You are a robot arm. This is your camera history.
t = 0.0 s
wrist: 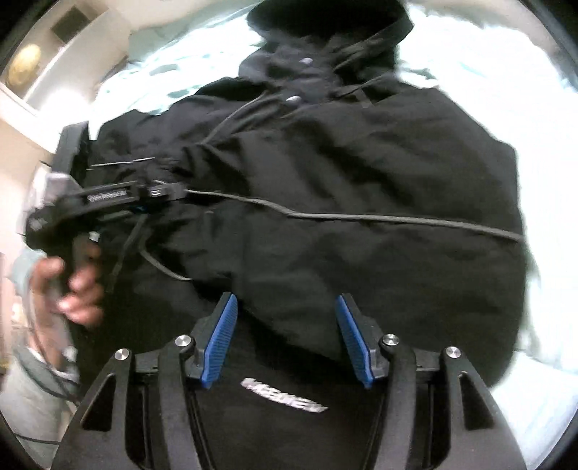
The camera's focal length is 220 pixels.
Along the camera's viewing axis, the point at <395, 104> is 19.2 cm out.
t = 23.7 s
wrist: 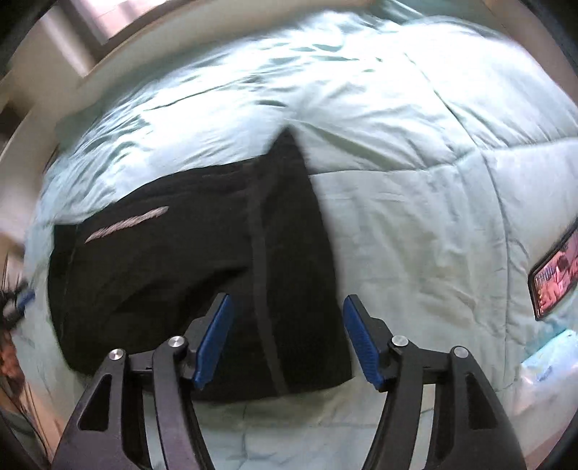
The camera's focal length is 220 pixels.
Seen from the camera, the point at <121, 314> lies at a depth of 18.6 cm.
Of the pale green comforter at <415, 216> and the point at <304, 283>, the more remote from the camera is the pale green comforter at <415, 216>.
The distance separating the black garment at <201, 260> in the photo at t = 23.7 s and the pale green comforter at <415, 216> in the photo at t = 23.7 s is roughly 24.0 cm.
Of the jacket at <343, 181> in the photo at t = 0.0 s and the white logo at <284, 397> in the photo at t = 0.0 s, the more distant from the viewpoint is the jacket.
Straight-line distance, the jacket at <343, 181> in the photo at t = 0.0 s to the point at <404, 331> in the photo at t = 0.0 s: 14.0 cm.
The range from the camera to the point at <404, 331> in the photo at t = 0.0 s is 15.0 cm.
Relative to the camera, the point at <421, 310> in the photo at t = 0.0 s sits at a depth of 15.0 cm.
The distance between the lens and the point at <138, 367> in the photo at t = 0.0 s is 6.0 cm.
